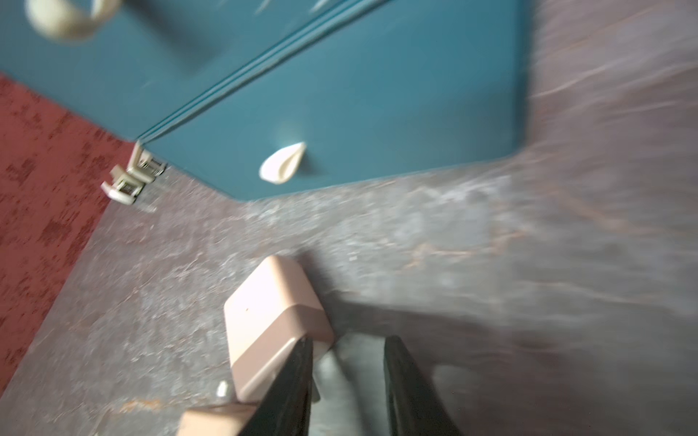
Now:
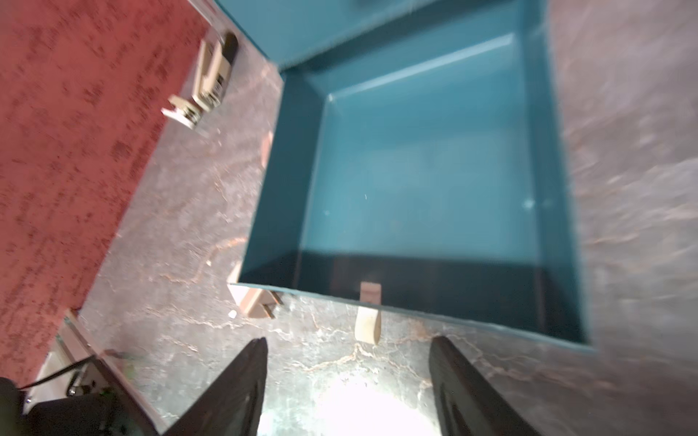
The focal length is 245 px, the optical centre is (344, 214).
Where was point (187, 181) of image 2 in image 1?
[110, 278]
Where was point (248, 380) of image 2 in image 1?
on the gripper
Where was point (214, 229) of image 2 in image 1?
[115, 370]
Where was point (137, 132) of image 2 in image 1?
[80, 207]
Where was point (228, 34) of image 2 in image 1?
hidden
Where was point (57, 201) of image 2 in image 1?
out of view
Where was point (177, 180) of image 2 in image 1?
[102, 275]
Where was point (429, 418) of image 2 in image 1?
out of view
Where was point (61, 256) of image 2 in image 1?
out of view
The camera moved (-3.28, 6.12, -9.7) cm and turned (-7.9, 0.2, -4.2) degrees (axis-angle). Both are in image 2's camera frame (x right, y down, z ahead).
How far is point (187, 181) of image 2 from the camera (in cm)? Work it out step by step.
In image 1: (110, 278)
Lens distortion: small
Without the rotation = (110, 278) rotated by (7.9, -0.2, 4.2) degrees = (111, 226)
Disparity in x = 111 - 187 = -76 px
Pixels from centre = 111 - 344 = -233 px
Depth = (focal length * move right - pixels from centre * move ahead) / disparity = (245 * (-3.28) - (-233) * (-9.7)) / (-76) = (-803.6 - 2260.1) / (-76) = -3063.7 / (-76) = 40.3 cm
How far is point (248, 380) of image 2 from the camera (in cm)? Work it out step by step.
In image 1: it moves with the camera, so can't triangulate
Depth by eye ~ 8.0 cm
